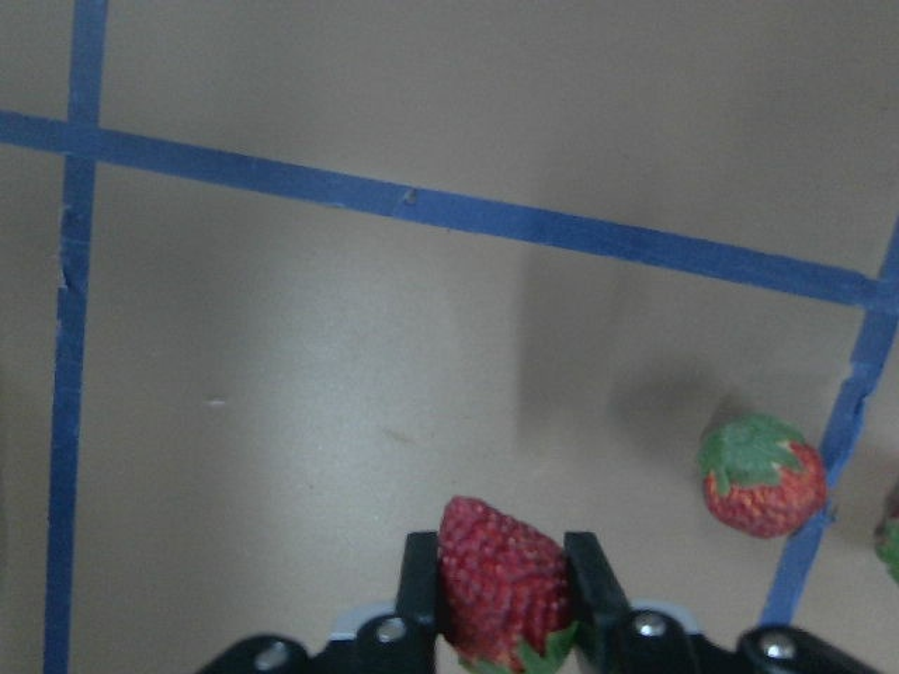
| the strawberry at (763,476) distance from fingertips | 7.1 cm. |
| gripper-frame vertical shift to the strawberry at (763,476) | Up: 2.2 cm. |
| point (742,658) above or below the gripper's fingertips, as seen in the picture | Below. |
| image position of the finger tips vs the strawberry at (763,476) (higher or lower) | Lower. |
